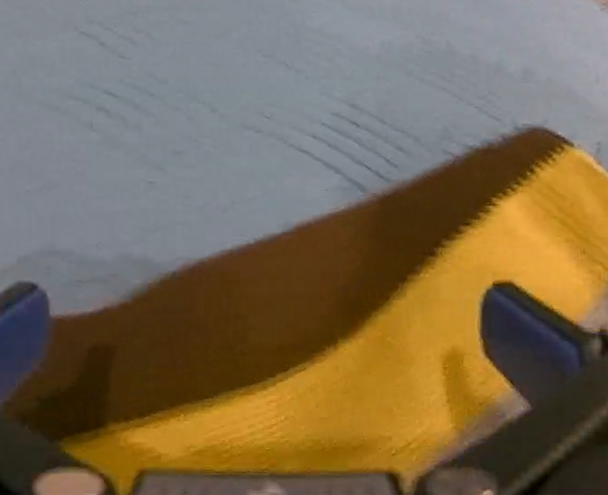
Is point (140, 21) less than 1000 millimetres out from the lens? Yep
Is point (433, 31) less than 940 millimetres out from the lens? Yep
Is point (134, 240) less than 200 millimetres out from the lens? Nope
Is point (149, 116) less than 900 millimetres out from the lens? Yep
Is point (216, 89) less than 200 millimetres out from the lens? Nope
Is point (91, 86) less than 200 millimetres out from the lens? Nope
